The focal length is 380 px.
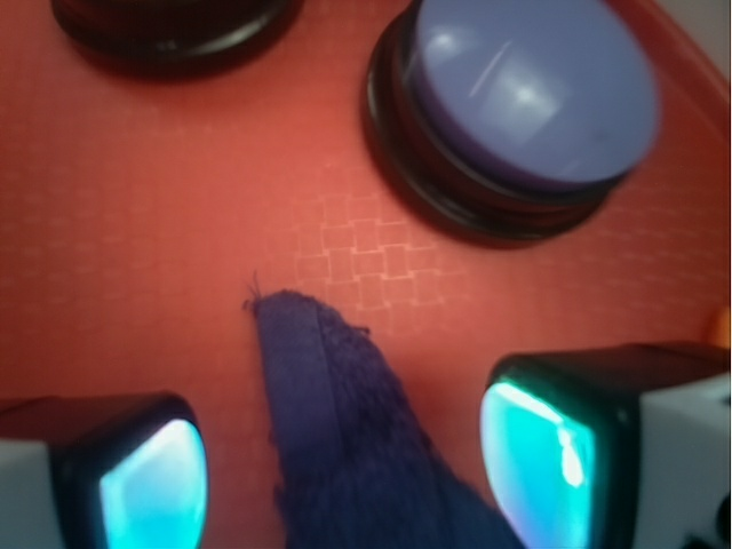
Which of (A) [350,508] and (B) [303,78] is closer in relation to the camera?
(A) [350,508]

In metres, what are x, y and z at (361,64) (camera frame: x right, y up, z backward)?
(0.005, 0.069, -0.119)

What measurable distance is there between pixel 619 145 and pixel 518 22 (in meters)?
0.039

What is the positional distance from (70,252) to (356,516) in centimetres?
10.2

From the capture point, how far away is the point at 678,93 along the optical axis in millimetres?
134

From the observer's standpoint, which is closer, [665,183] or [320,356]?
[320,356]

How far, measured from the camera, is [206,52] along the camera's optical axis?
0.103 metres

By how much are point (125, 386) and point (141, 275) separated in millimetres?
30

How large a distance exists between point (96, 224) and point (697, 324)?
19.5 cm

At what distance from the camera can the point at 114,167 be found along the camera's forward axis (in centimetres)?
10.6

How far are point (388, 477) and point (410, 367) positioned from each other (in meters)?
0.031

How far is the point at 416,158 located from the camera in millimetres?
97

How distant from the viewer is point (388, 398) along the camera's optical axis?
91mm

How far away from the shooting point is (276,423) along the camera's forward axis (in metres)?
0.092

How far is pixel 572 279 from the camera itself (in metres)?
0.116

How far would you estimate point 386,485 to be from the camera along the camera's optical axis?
8.3cm

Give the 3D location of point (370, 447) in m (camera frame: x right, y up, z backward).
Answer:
(0.005, -0.039, -0.087)

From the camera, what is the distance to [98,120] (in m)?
0.107

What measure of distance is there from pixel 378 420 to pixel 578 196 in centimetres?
7.3

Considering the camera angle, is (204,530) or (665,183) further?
(665,183)

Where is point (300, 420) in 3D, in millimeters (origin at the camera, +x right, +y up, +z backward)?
(-11, -34, -90)
